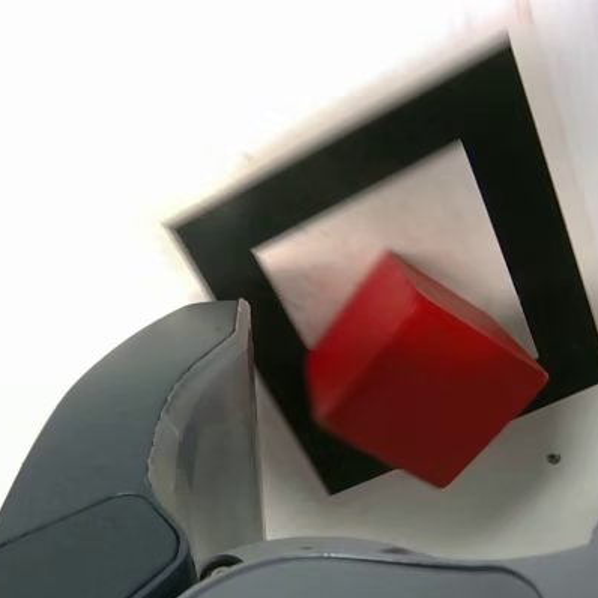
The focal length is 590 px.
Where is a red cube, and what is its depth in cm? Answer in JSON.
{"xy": [416, 376], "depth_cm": 14.0}
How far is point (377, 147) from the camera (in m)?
0.153
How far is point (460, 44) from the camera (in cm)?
14.2
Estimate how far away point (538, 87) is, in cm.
14.6
